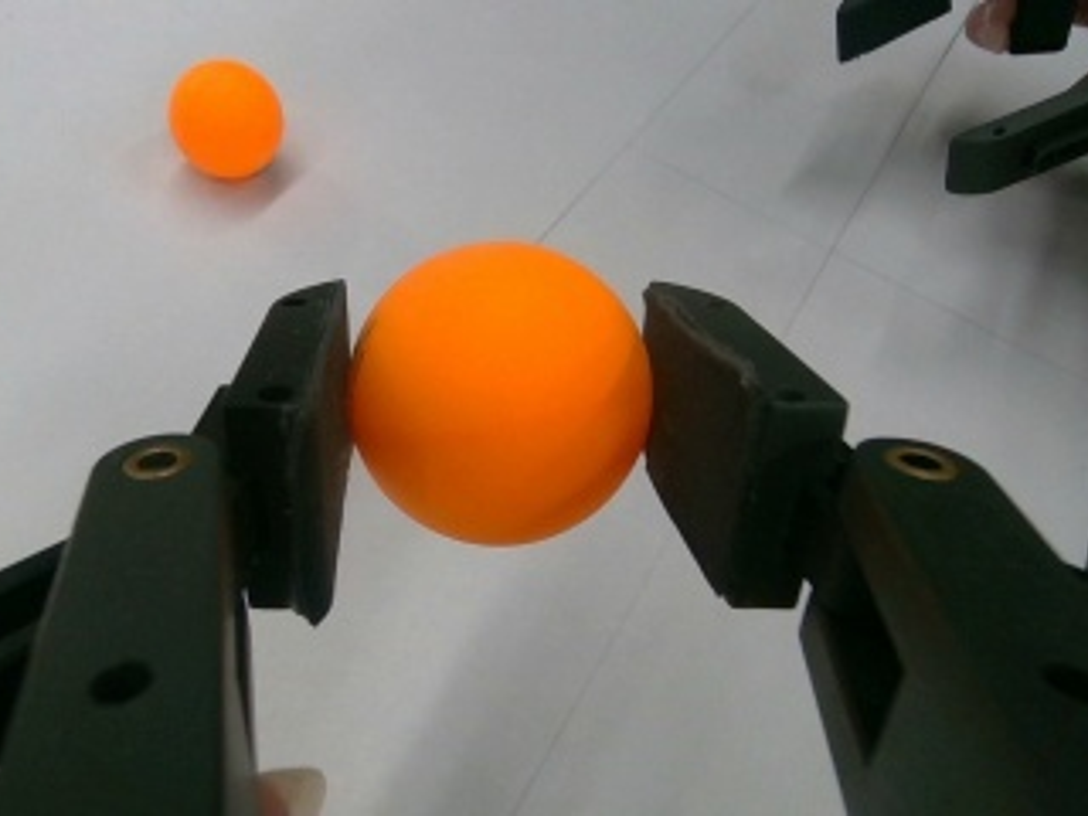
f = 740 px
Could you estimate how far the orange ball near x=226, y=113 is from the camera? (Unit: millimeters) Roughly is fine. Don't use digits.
Two hundred fifty-two millimetres.

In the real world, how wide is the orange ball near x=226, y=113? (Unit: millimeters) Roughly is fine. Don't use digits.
Thirty-eight millimetres.

